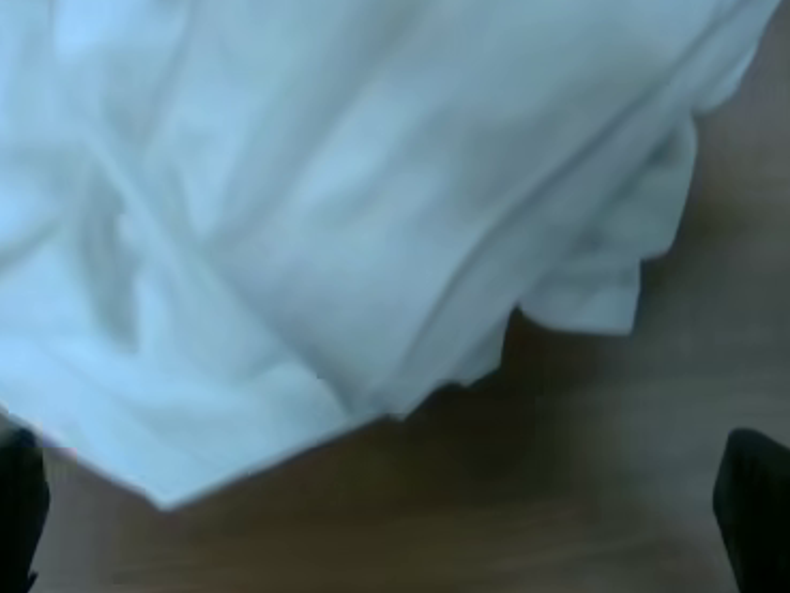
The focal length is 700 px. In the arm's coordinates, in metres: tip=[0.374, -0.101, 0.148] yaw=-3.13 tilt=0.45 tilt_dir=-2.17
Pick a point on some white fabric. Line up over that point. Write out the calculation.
White fabric: pixel (230, 153)
Going straight down, the gripper lands at: (271, 281)
Offset right in the image ~ -0.013 m
Offset up in the image ~ 0.043 m
Image right, in the arm's axes = (cos(yaw), sin(yaw)) = (cos(-3.13), sin(-3.13)) = (-1.000, -0.012)
Image up, in the arm's axes = (-sin(yaw), cos(yaw)) = (0.012, -1.000)
Move = offset right * image right + offset up * image up = -0.013 * (-1.000, -0.012) + 0.043 * (0.012, -1.000) = (0.014, -0.043) m
Target = tip + move = (0.374, -0.101) + (0.014, -0.043) = (0.388, -0.144) m
Length of the move = sqrt(0.014**2 + (-0.043)**2) = 0.045 m
Lined up before moving (within 0.02 m)? 0.045 >= 0.02, so no
